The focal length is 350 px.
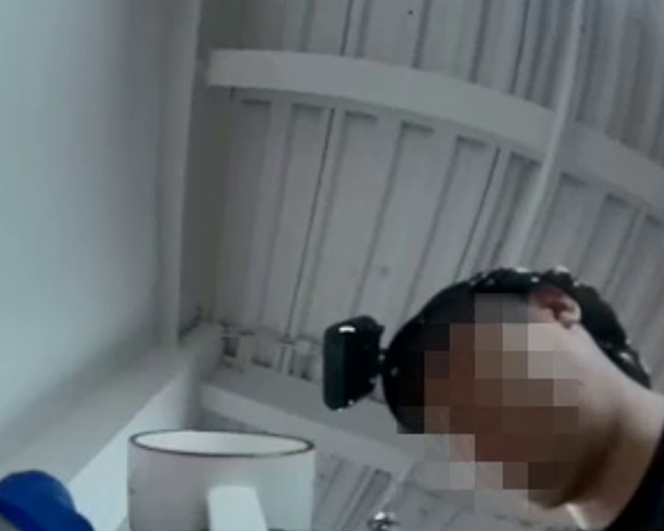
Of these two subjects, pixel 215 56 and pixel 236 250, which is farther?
pixel 236 250

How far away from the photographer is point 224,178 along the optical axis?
1.78 m

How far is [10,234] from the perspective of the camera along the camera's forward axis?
0.71m

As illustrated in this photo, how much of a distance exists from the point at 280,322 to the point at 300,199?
69.6cm

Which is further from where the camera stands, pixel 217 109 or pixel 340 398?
pixel 217 109

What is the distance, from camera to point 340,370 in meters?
0.32

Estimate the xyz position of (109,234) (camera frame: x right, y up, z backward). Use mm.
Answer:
(-805, 157, -1142)

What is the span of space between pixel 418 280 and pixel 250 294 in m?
0.92

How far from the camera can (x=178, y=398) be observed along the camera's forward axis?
1.48 m

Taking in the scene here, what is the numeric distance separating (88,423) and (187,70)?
1.45 metres

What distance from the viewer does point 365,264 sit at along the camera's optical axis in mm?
1873

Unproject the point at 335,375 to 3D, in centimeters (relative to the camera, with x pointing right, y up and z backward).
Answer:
(0.6, -10.2, -32.3)

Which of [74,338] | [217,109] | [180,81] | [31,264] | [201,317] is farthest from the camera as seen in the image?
[201,317]

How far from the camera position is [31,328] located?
31.70 inches

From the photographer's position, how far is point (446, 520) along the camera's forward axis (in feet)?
7.31

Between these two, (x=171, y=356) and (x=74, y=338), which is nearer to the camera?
(x=74, y=338)

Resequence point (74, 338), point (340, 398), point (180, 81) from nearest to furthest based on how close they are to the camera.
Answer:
point (340, 398) → point (74, 338) → point (180, 81)

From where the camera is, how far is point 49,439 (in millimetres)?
842

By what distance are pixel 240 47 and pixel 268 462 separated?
6.210 feet

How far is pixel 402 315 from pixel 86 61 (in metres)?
1.75

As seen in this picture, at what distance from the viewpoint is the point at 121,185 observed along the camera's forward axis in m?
1.16

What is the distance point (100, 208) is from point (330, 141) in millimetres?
1091

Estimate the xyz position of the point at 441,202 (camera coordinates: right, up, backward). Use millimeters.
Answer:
(522, 308, -1764)
